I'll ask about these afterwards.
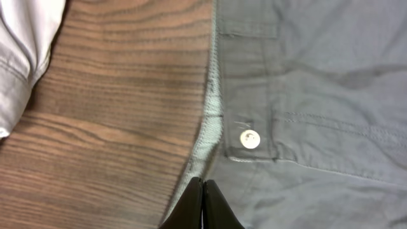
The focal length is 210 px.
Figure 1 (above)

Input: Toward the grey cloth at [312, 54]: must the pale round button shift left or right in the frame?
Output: right
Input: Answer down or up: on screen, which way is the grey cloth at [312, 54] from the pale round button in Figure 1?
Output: up
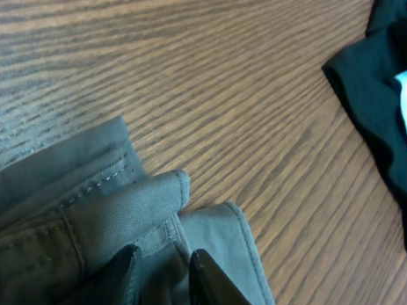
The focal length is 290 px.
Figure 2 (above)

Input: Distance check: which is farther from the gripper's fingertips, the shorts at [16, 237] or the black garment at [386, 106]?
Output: black garment
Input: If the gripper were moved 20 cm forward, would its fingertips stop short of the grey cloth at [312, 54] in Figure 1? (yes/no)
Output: No.
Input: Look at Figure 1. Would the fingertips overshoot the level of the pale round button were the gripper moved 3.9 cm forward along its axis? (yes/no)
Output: No.
